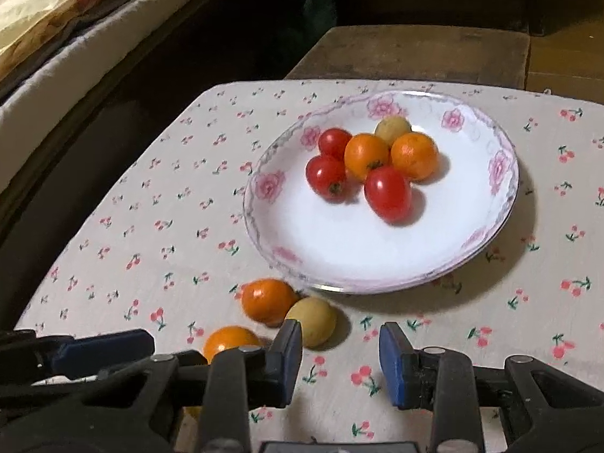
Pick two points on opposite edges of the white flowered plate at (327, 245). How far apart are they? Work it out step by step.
True size ≈ 18.3 cm
Edges: (244, 215), (518, 169)
Size in pixels = √((518 − 244)² + (215 − 169)²) = 278 px
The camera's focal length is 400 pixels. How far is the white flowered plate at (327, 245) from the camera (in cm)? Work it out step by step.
Depth = focal length × true size / size in pixels = 400 × 18.3 / 278 = 26.3 cm
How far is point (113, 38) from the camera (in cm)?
40.8
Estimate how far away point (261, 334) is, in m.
0.25
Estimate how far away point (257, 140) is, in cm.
37.9
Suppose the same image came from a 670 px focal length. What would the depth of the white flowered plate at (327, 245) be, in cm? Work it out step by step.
Depth = focal length × true size / size in pixels = 670 × 18.3 / 278 = 44.1 cm
